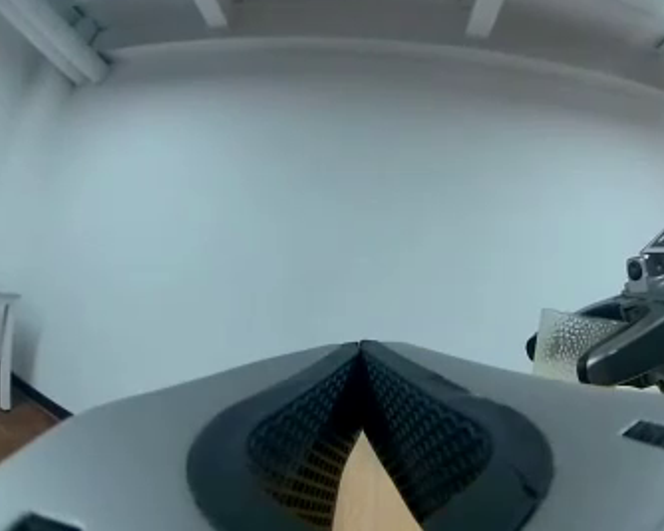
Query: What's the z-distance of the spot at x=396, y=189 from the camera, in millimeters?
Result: 1312 millimeters
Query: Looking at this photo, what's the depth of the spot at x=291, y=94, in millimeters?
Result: 1447 millimeters
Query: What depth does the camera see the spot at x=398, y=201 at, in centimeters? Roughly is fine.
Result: 130 centimeters
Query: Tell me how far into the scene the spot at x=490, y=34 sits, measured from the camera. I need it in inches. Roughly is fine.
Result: 45 inches
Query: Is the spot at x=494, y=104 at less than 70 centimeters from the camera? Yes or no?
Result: No
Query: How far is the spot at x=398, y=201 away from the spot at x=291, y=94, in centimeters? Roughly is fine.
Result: 85 centimeters
